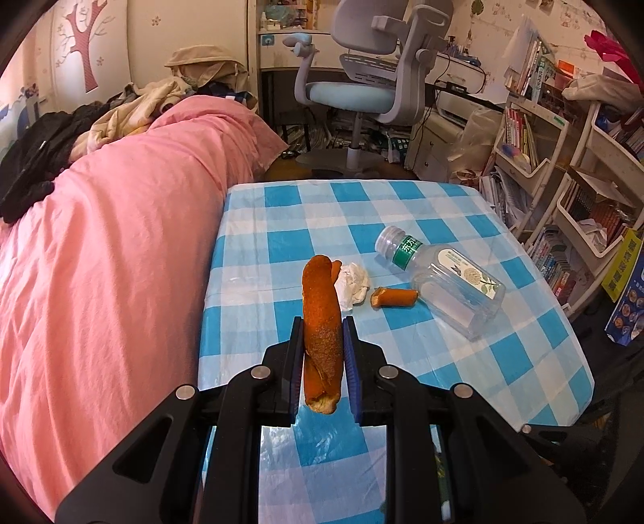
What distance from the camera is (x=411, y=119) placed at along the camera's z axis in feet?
1.902

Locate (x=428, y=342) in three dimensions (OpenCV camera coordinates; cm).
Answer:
(11.3, 8.2, 23.2)

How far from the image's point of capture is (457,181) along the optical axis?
3.074 ft

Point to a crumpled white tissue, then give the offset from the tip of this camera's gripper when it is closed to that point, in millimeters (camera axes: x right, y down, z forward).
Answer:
[353,282], offset (35, -14, 132)

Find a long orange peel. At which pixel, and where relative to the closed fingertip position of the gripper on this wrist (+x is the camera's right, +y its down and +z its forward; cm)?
(319,318), offset (0.0, -0.9, -1.6)

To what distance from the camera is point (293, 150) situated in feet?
4.488

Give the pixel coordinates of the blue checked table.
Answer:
(442,210)

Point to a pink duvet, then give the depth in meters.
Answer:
[112,262], 0.204 meters

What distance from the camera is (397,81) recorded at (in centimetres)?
51.0

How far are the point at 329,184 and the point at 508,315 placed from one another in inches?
13.64

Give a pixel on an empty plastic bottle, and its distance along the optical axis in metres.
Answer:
[447, 284], 0.229 metres

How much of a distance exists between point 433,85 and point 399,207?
1.121 metres

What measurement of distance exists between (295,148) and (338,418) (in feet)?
4.725

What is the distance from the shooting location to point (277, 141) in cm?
71.2

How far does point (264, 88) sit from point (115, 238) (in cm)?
119.1

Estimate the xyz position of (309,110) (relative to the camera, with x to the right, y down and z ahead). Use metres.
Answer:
(-0.072, -1.013, 1.428)

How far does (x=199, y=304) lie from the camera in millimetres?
247

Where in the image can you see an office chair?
[362,84]

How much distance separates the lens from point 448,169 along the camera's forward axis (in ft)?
3.090

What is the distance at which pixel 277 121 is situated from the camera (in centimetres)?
143.0

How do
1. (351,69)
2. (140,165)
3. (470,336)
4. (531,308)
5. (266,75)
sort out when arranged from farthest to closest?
(266,75)
(351,69)
(140,165)
(531,308)
(470,336)

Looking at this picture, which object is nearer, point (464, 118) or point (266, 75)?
point (464, 118)

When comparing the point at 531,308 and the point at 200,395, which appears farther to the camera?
the point at 531,308
